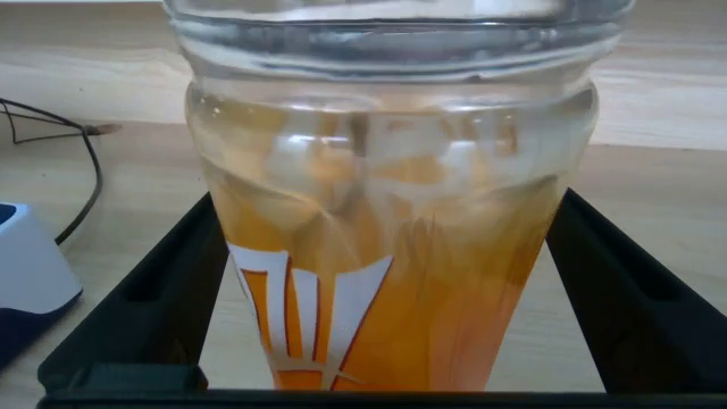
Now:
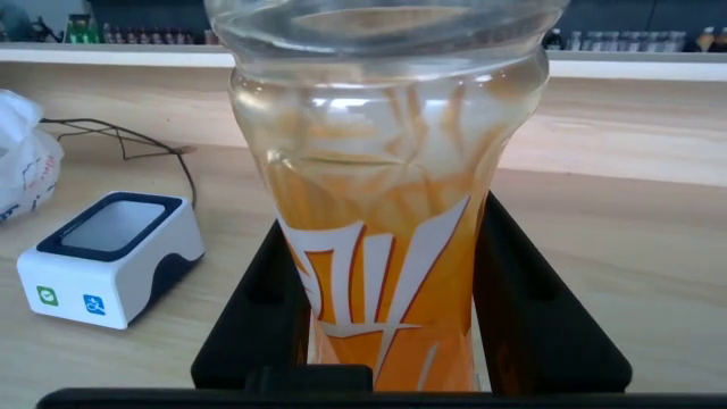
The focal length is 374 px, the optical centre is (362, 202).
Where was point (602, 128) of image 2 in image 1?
[661, 83]
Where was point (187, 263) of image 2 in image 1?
[41, 316]
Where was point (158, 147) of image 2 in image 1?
[66, 126]
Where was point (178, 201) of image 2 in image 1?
[12, 211]
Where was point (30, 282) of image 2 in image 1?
out of view
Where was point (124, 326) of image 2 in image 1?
out of view
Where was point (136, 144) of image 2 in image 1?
[35, 123]
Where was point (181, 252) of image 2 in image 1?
[19, 306]
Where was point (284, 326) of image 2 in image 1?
on the gripper
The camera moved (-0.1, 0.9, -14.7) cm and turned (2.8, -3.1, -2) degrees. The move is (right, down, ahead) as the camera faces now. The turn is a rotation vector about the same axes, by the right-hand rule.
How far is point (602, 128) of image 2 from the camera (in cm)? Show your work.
Match in image 1: (661, 83)
Lens distortion: small
Corrected for the turn = (661, 83) rotated by (-2.8, 3.1, 2) degrees = (695, 109)
Parallax in x = 695 - 602 = 93 px
Pixels from centre = 695 - 362 = 333 px
Depth = (focal length * move right - pixels from centre * move ahead) / parallax = (374 * (-0.1) - 333 * (-14.7)) / 93 = (-37.4 - (-4895.1)) / 93 = 4857.7 / 93 = 52.2 cm
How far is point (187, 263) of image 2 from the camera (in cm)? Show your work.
Match in image 1: (41, 316)
Lens distortion: small
Corrected for the turn = (41, 316) rotated by (-2.8, 3.1, 2) degrees = (66, 320)
Parallax in x = 66 - 187 = -121 px
Pixels from centre = 66 - 362 = -296 px
Depth = (focal length * move right - pixels from centre * move ahead) / parallax = (374 * (-0.1) - (-296) * (-14.7)) / (-121) = (-37.4 - 4351.2) / (-121) = -4388.6 / (-121) = 36.3 cm
